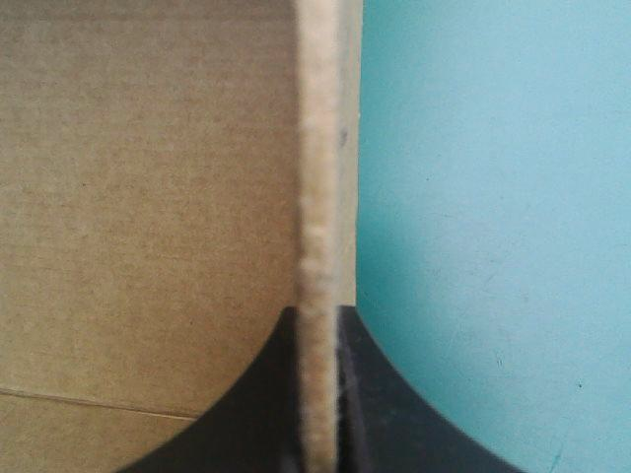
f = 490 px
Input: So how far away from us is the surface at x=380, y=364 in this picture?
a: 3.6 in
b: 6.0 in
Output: a: 3.6 in
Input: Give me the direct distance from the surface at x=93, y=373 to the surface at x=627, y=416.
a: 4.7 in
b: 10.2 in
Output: b: 10.2 in
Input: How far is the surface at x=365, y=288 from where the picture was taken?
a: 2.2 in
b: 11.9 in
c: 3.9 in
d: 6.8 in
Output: b: 11.9 in
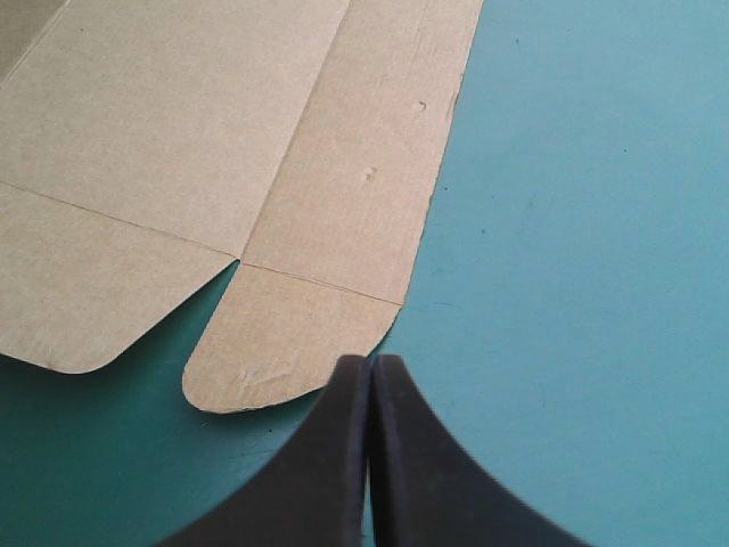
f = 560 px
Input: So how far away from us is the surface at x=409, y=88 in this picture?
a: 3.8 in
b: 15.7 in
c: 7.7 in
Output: b: 15.7 in
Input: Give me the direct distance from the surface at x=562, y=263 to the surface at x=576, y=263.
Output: 0.3 in
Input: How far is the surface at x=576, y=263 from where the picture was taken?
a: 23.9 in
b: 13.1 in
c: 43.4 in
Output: b: 13.1 in
